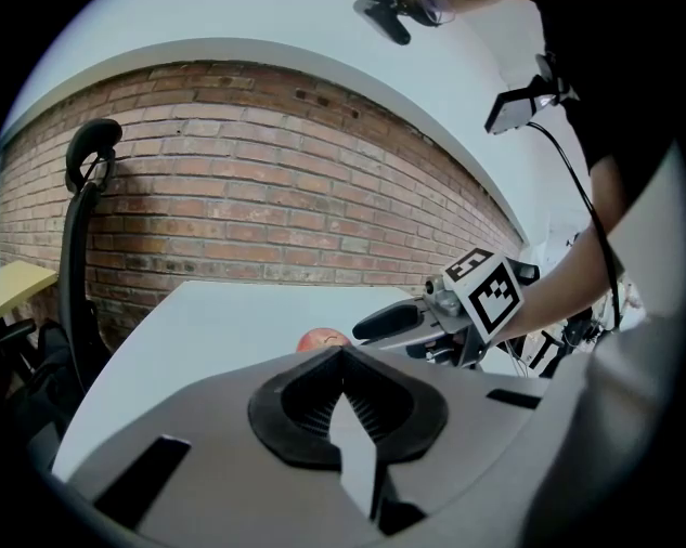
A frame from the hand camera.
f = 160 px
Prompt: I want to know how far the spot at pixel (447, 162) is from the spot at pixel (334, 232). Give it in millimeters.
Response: 722

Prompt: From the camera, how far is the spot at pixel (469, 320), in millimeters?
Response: 130

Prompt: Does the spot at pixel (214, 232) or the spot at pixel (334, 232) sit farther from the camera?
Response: spot at pixel (334, 232)

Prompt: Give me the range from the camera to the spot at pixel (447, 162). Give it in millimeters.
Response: 663

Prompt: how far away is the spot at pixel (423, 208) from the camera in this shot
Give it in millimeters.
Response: 683

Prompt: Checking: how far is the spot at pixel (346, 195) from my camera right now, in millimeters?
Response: 529

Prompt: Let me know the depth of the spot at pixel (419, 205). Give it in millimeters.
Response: 669

